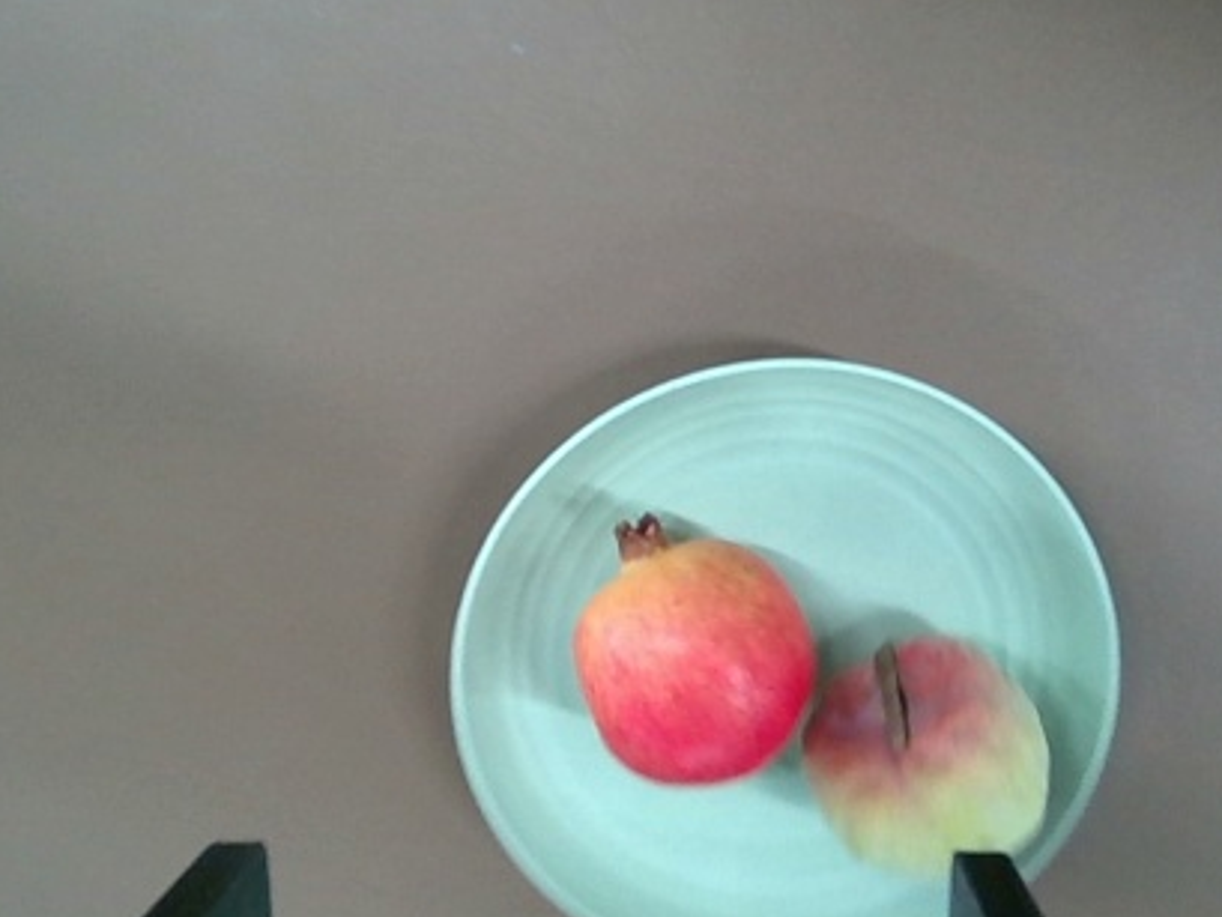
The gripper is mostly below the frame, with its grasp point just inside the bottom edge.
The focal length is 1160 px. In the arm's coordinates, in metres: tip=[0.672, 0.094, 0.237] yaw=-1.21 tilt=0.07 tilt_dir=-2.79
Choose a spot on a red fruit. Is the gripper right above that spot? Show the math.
Red fruit: pixel (691, 658)
Where the gripper would land: (659, 501)
Offset right in the picture ~ 0.010 m
Offset up in the picture ~ -0.033 m
Picture right, in the arm's axes = (cos(yaw), sin(yaw)) = (cos(-1.21), sin(-1.21)) = (0.353, -0.936)
Picture up, in the arm's axes = (-sin(yaw), cos(yaw)) = (0.936, 0.353)
Move = offset right * picture right + offset up * picture up = 0.010 * (0.353, -0.936) + (-0.033) * (0.936, 0.353) = (-0.027, -0.021) m
New position = tip + move = (0.672, 0.094) + (-0.027, -0.021) = (0.645, 0.073) m
Distance to move = sqrt((-0.027)**2 + (-0.021)**2) = 0.034 m
Lined up (within 0.02 m)? 0.034 >= 0.02, so no
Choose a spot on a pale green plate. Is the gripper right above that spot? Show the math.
Pale green plate: pixel (781, 437)
Where the gripper would land: (659, 501)
Offset right in the picture ~ 0.040 m
Offset up in the picture ~ 0.022 m
Picture right, in the arm's axes = (cos(yaw), sin(yaw)) = (cos(-1.21), sin(-1.21)) = (0.353, -0.936)
Picture up, in the arm's axes = (-sin(yaw), cos(yaw)) = (0.936, 0.353)
Move = offset right * picture right + offset up * picture up = 0.040 * (0.353, -0.936) + 0.022 * (0.936, 0.353) = (0.035, -0.030) m
New position = tip + move = (0.672, 0.094) + (0.035, -0.030) = (0.707, 0.064) m
Distance to move = sqrt(0.035**2 + (-0.030)**2) = 0.046 m
Lined up (within 0.02 m)? 0.046 >= 0.02, so no
